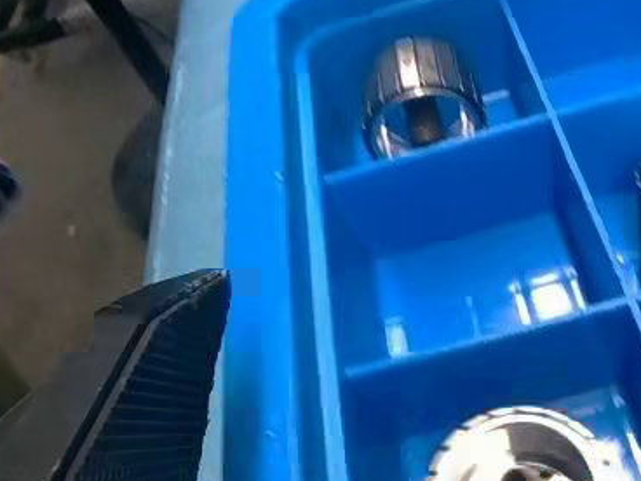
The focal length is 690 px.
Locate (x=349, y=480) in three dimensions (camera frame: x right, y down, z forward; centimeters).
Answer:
(0.5, 3.9, 11.4)

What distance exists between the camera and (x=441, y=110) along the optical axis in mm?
178

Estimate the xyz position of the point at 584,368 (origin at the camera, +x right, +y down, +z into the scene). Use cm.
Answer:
(5.4, 2.6, 13.8)

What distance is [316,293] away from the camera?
0.136 metres

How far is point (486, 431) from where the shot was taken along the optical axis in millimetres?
127

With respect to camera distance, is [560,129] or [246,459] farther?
[560,129]

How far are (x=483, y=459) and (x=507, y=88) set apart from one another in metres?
0.114

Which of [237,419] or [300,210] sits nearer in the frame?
[237,419]

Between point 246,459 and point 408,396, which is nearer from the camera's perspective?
point 246,459

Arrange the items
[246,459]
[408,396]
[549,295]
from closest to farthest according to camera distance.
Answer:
[246,459] → [408,396] → [549,295]

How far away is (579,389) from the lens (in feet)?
0.471

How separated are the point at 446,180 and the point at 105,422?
112 mm

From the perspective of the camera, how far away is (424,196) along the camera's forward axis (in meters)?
0.167

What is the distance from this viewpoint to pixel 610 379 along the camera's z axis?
14.1 cm

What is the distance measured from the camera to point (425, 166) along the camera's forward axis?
0.160 meters

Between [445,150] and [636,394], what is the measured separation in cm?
6.7

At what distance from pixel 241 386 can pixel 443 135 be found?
9.0 cm

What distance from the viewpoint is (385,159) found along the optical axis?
0.524 ft

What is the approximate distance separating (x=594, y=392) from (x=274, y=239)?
0.076 m

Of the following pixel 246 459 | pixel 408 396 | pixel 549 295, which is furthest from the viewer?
pixel 549 295

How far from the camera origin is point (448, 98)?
0.582 ft

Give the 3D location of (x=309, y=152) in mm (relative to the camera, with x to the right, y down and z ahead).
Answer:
(-3, -21, 162)
